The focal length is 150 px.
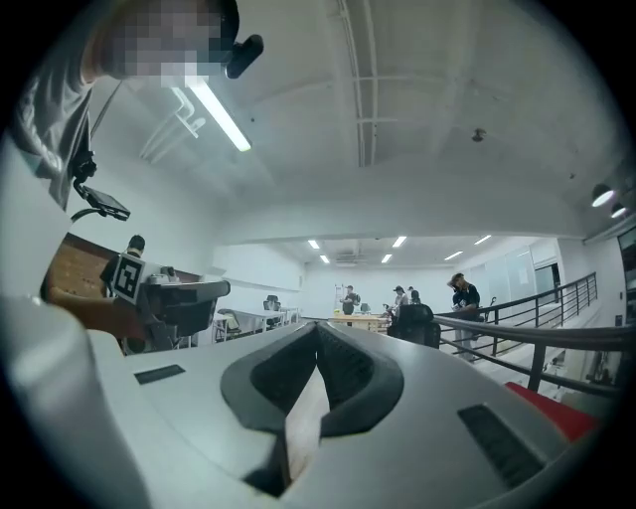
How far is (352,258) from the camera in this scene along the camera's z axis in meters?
5.855

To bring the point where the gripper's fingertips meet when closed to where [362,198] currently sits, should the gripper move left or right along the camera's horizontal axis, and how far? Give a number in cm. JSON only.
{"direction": "right", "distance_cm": 73.5}

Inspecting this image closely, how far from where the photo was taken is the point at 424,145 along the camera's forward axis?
6.572 ft

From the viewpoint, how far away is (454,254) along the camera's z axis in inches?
195.54

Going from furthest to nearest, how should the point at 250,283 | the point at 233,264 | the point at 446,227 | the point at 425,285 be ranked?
the point at 425,285, the point at 250,283, the point at 233,264, the point at 446,227

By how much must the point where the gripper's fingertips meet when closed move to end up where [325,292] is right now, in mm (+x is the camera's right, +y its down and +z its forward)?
(298, 1617, 5931)

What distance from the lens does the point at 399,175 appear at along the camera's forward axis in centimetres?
229.3

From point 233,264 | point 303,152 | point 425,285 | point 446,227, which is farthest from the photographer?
point 425,285

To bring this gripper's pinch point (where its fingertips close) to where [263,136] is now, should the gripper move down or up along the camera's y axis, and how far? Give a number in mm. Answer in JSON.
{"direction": "up", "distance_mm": 1865}

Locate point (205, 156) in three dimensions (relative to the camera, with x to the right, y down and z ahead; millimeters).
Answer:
(-1958, -1656, 1970)

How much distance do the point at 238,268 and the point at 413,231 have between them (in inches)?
149.55

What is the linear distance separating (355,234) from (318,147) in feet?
5.167

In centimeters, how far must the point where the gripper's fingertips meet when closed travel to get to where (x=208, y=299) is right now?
21.9

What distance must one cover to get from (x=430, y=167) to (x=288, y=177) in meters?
2.753

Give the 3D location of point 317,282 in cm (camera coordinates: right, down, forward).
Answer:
(-3.6, 129.1, 622.5)

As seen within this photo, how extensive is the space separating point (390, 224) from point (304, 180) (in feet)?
5.725

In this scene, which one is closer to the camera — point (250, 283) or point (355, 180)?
point (355, 180)

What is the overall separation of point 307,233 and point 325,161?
4.530 ft

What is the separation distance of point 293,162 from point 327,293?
4.927 metres

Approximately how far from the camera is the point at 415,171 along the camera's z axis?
223.7cm

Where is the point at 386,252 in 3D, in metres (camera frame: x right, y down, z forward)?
(2.687, -0.006, 5.659)

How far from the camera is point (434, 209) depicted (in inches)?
80.41

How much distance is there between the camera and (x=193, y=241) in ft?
7.860

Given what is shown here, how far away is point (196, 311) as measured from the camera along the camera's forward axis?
210 mm

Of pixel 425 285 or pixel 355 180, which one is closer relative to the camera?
pixel 355 180

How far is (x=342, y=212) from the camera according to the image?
7.811 feet

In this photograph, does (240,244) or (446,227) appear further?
(240,244)
